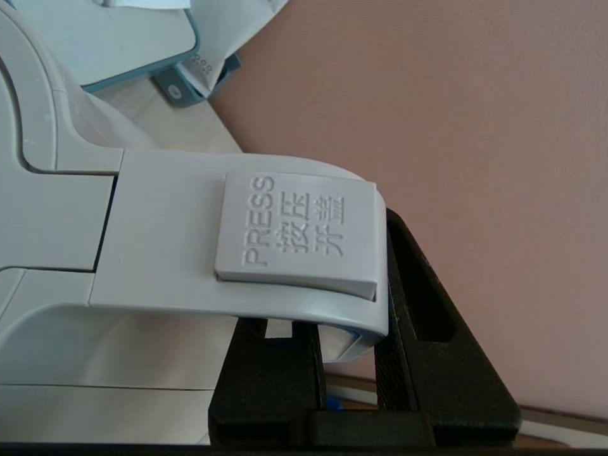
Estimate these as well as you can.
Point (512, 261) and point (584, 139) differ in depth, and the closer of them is point (584, 139).
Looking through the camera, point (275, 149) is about 44.6 cm away.
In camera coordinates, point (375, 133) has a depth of 38.8 cm.
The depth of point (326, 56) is 34.9 cm.
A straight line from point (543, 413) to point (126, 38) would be 76.0 cm long.
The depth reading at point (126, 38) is 24.5 cm.
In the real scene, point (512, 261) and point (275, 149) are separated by 29.0 cm, point to point.
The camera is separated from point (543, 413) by 64.7 cm.
